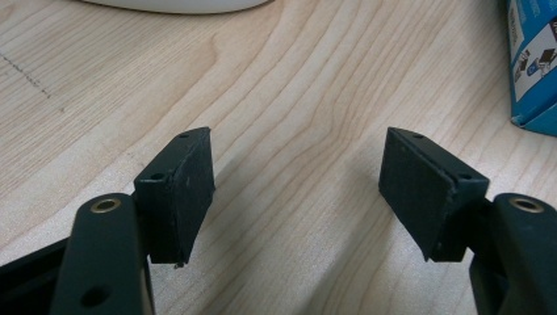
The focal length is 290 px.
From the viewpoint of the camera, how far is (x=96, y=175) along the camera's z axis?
108mm

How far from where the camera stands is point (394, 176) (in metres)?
0.085

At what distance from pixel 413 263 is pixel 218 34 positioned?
12.9 cm

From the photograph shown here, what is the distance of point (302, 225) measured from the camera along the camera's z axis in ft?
0.332

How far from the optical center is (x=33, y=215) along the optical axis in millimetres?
101

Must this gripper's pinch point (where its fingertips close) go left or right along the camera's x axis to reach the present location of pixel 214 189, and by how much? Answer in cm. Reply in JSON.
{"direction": "left", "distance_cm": 3.4}

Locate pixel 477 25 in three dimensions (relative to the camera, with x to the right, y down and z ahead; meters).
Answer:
(0.102, -0.068, 0.145)

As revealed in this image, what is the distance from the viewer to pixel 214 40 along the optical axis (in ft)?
0.453

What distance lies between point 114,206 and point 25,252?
60 mm

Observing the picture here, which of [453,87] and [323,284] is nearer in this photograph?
[323,284]

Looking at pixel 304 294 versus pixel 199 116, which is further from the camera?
pixel 199 116

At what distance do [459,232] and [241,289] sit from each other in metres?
0.065

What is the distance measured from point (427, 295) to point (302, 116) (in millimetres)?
78

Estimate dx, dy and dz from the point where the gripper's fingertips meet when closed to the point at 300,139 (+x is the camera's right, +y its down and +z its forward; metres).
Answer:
(-0.001, -0.009, 0.004)

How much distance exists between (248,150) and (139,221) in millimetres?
55

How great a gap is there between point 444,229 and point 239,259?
0.206 ft

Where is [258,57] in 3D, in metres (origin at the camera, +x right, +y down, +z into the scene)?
(-0.010, -0.047, 0.134)

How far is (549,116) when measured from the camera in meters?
0.107

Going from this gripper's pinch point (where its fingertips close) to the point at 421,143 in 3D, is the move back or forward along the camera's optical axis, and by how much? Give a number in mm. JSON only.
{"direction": "back", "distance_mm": 35}

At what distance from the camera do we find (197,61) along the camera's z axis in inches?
5.21

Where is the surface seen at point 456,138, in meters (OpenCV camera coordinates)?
(0.073, -0.008, 0.117)

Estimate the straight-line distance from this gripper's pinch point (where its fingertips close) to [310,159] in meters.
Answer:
0.003

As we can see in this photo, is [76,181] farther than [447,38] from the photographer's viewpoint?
No

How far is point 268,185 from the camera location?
10.7 centimetres

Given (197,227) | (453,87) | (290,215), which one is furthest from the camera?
(453,87)

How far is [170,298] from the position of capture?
0.297 ft

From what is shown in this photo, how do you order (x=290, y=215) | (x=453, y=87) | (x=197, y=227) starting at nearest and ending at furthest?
(x=197, y=227) < (x=290, y=215) < (x=453, y=87)
